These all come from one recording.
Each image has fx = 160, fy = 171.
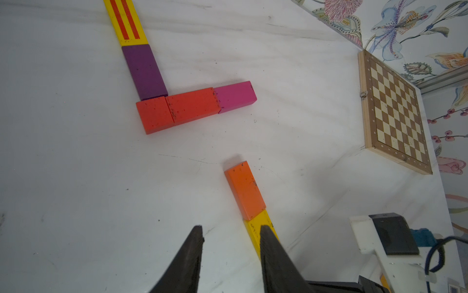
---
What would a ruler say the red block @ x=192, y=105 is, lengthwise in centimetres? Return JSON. {"value_cm": 5.7}
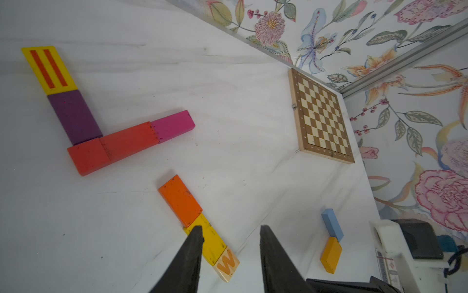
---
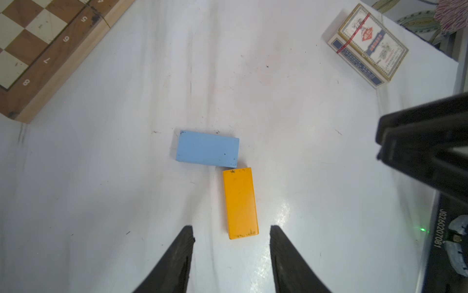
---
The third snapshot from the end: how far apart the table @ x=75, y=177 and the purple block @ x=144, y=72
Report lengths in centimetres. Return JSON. {"value_cm": 11.5}
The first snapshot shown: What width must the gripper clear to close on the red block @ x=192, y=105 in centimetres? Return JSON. {"value_cm": 3.2}
